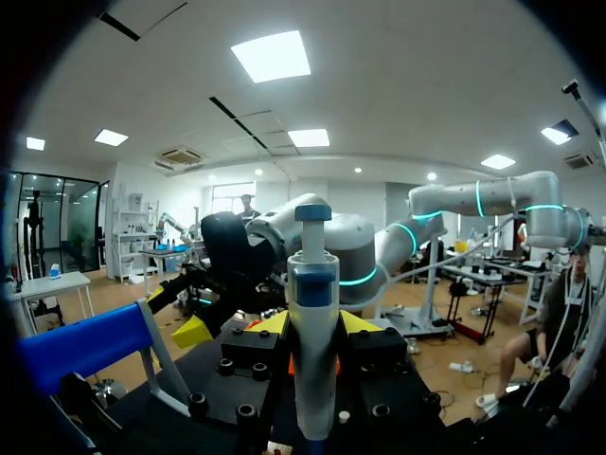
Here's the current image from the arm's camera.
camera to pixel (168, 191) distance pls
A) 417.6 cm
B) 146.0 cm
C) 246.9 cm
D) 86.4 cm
A
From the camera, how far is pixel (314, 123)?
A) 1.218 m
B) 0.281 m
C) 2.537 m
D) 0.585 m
C
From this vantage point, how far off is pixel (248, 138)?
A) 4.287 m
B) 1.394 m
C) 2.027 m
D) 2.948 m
D
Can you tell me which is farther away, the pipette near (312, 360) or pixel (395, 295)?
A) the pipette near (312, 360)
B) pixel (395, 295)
B
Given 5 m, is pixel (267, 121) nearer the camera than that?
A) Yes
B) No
A
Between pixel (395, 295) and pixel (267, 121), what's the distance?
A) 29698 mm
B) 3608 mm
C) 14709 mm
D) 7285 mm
B
